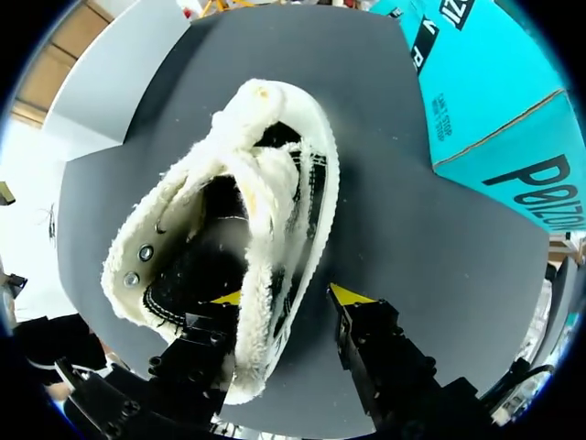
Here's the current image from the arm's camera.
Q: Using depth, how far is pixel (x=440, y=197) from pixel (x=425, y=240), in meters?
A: About 0.044 meters
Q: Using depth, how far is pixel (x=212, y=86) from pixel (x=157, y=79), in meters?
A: About 0.137 meters
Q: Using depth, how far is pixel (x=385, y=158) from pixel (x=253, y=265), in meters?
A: About 0.144 meters
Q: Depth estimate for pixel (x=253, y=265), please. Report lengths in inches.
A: About 2.3 inches
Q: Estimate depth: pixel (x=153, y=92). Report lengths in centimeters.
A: About 18.3 centimeters
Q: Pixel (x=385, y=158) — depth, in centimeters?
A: About 14.8 centimeters
